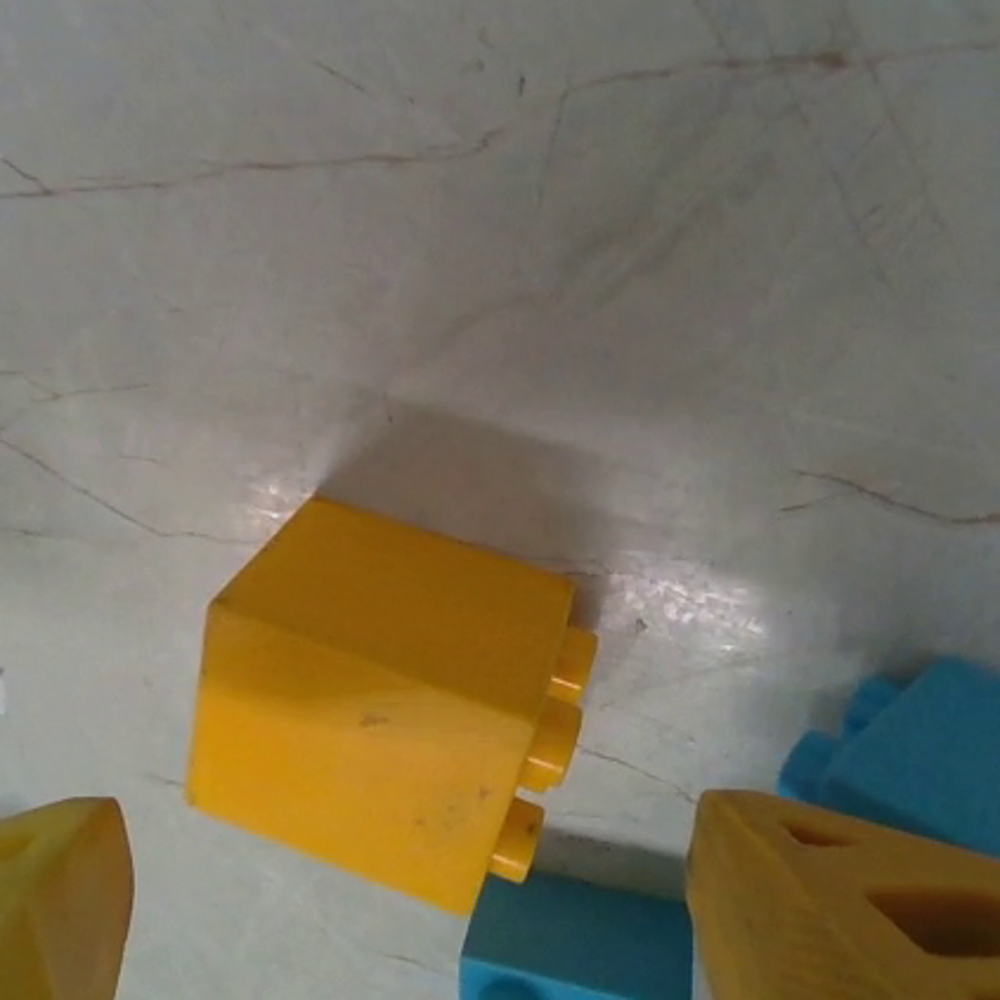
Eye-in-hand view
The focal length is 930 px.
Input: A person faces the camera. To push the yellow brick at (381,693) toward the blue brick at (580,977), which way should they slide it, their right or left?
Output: left
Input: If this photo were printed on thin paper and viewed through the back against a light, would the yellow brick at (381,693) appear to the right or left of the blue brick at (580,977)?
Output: right
